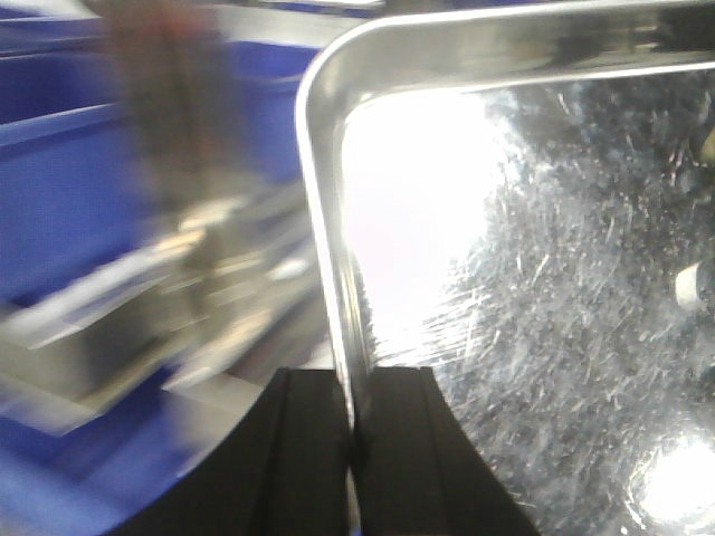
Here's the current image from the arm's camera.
Which is the closer of the two, the point at (598, 411) or the point at (331, 488)?
point at (331, 488)

Determine the distance from the point at (331, 488) to the point at (619, 382). Report lengths in cm. Number only.
12.7

Work out how far the point at (419, 302) is from the camera's viewpoint. Report lengths in cm. Number only.
16.4

